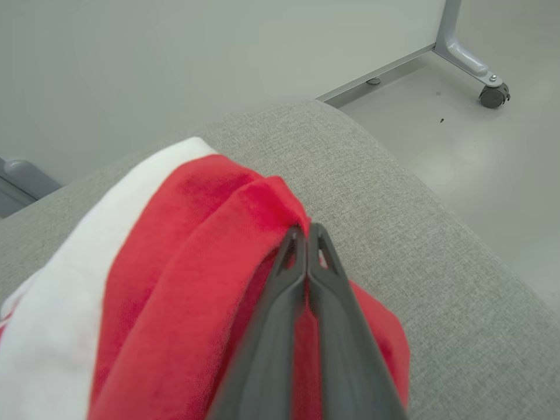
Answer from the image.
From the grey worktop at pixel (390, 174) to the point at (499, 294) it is 9.2 centimetres.
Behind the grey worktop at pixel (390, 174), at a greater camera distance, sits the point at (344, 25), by 34.4 centimetres.
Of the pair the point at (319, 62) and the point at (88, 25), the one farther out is the point at (319, 62).
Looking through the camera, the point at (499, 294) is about 14.5 centimetres away.
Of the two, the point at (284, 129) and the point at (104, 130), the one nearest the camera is the point at (284, 129).
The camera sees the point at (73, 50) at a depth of 39.0 centimetres.
